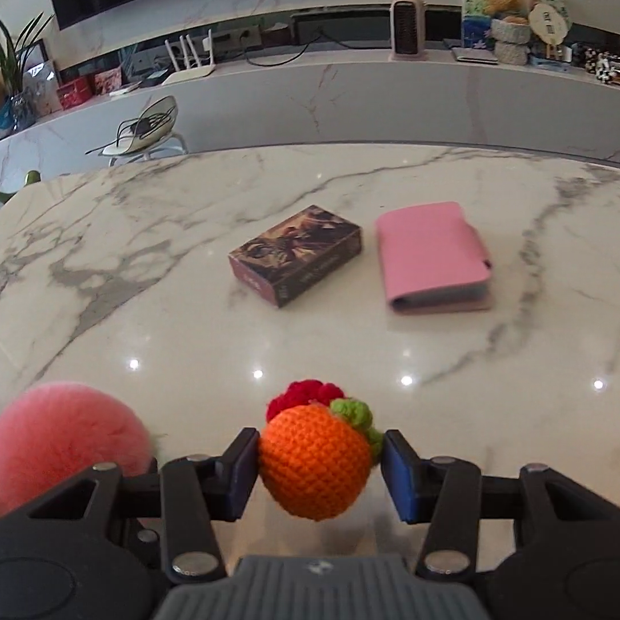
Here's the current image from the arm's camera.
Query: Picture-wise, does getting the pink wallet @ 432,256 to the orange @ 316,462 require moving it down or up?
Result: down
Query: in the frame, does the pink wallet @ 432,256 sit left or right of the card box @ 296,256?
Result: right
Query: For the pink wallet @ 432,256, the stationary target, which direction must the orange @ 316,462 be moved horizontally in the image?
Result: right
